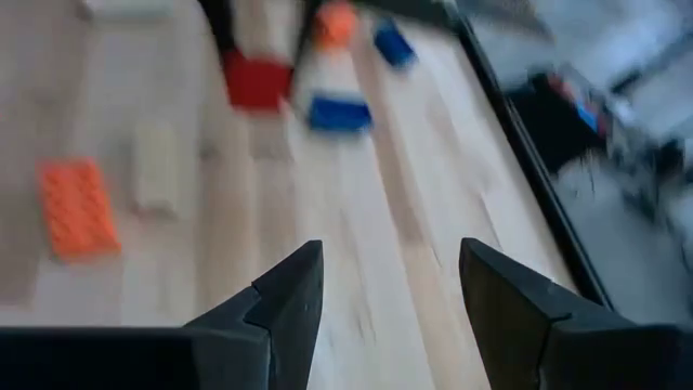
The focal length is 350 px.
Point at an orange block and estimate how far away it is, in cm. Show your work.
Position in the image: (79, 209)
Endpoints: (66, 159), (89, 259)
Apparent size = √((89 − 66)² + (259 − 159)²) = 103 px
Actual size ≈ 6.8 cm
Depth = focal length × actual size / apparent size = 350 × 6.8 / 103 = 23.1 cm
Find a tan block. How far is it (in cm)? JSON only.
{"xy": [158, 166], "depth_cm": 26.2}
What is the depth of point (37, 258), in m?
0.216
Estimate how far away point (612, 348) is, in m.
0.047
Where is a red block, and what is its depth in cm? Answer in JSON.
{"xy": [258, 82], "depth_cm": 19.4}
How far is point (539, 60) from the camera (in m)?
2.970
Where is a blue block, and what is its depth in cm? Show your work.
Position in the image: (341, 113)
Endpoints: (310, 111), (371, 119)
Apparent size = √((371 − 310)² + (119 − 111)²) = 62 px
Actual size ≈ 6.5 cm
Depth = focal length × actual size / apparent size = 350 × 6.5 / 62 = 36.7 cm
